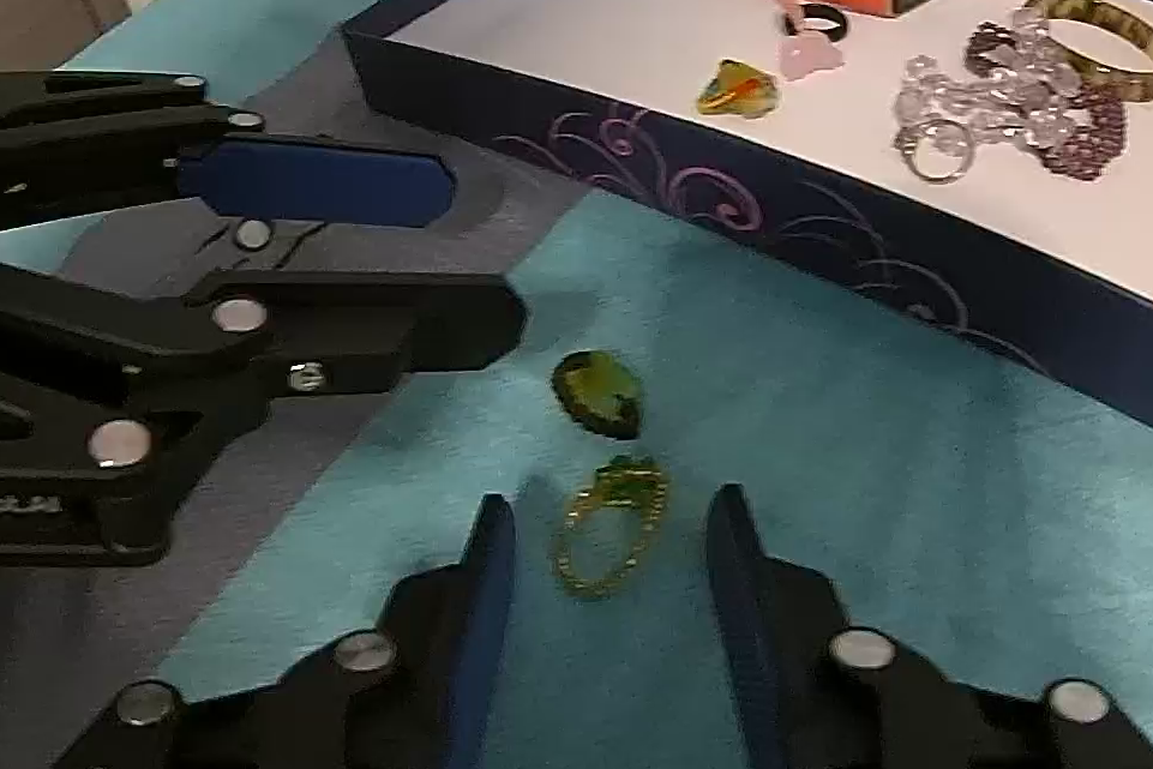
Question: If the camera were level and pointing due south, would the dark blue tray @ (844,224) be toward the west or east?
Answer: west

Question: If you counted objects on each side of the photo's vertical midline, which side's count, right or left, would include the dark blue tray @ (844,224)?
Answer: right

